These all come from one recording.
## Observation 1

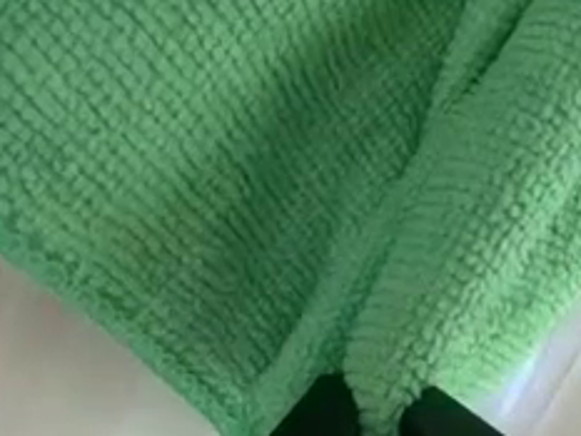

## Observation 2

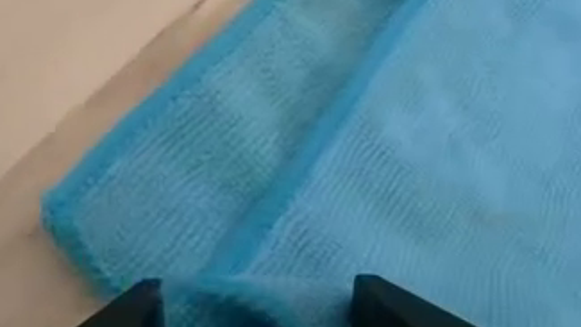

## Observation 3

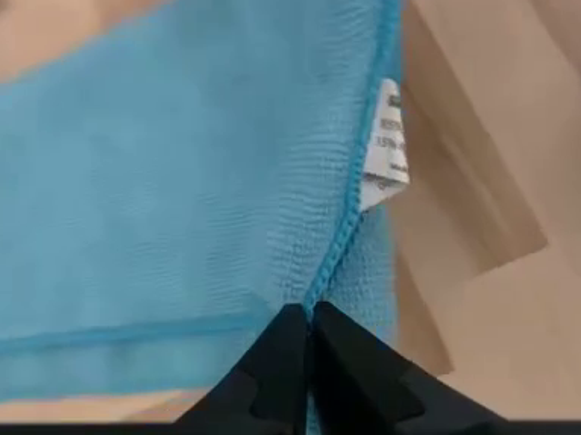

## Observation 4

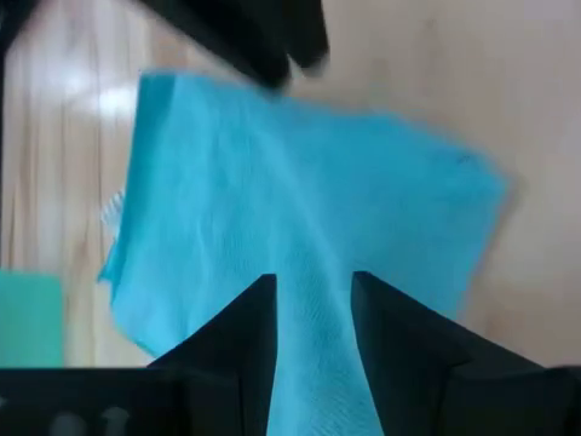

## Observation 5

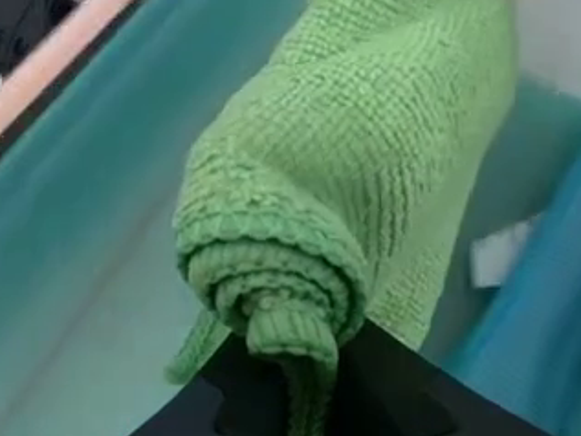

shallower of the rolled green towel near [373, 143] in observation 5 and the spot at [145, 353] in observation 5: the rolled green towel near [373, 143] in observation 5
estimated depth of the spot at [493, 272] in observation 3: 6.6in
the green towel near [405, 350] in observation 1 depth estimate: 4.0in
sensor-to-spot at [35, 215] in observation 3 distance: 9.0in
